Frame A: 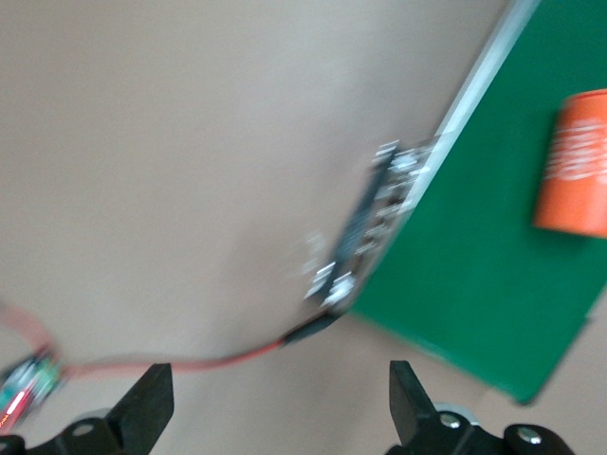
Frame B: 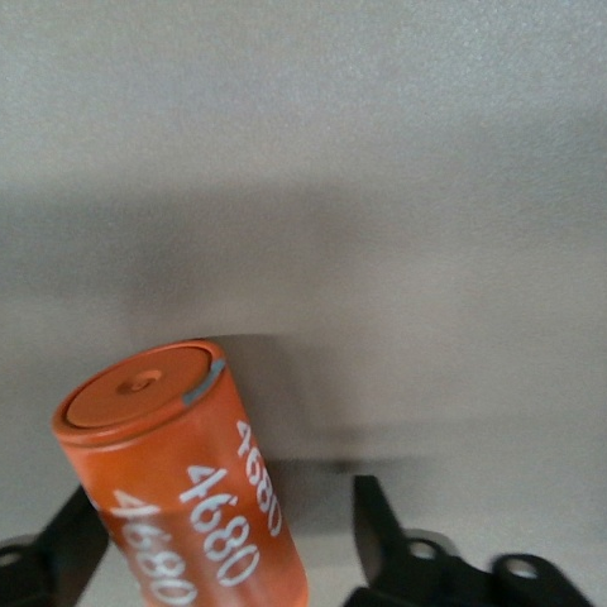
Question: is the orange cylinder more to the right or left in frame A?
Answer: Right.

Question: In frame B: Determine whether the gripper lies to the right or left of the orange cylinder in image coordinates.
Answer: Right.

